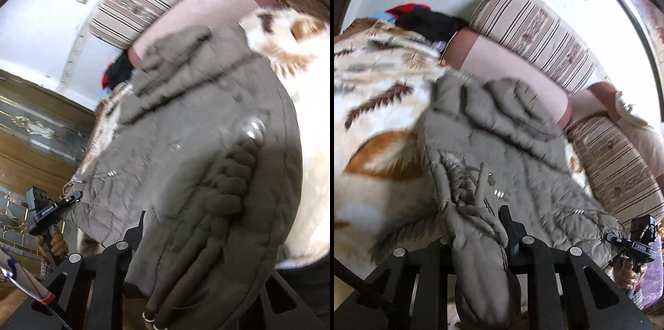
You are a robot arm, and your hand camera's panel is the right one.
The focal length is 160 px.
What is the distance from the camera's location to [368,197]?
15.2 centimetres

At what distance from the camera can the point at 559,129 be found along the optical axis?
0.55 metres

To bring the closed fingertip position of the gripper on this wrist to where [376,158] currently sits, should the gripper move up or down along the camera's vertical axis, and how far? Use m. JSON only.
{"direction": "up", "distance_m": 0.050}

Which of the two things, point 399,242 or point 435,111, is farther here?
point 435,111

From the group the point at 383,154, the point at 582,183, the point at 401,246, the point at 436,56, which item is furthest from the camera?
the point at 582,183

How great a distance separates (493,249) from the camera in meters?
0.07

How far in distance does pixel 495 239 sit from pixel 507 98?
0.37 m

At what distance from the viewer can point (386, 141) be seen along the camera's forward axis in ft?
0.70

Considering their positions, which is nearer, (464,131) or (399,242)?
(399,242)

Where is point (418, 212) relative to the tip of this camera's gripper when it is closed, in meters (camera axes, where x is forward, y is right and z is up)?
(0.067, -0.105, -0.030)

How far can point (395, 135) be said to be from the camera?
9.26 inches

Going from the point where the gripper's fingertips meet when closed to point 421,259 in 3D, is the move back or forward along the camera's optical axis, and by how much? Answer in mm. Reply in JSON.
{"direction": "back", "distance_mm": 66}

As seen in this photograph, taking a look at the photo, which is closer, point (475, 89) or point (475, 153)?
point (475, 153)

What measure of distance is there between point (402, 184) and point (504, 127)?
0.26 m

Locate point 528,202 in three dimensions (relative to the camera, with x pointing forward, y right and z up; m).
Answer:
(0.306, 0.061, -0.075)

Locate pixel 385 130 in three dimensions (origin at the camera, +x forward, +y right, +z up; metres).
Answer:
(0.223, -0.204, 0.064)

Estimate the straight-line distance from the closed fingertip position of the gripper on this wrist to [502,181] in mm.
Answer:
162

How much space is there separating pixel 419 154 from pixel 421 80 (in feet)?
0.90

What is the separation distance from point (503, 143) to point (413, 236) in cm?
29.2

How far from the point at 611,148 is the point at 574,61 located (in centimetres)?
54.0

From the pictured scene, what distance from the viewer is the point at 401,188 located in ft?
0.65

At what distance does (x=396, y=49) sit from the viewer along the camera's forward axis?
0.36m

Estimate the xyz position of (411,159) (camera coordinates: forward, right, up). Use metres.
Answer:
(0.235, -0.148, 0.009)

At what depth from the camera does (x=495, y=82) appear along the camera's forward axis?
401 mm

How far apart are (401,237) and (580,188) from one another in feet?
1.72

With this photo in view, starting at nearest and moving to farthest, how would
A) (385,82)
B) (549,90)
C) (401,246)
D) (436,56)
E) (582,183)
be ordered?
(401,246) → (385,82) → (436,56) → (582,183) → (549,90)

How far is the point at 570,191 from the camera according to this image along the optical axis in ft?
1.43
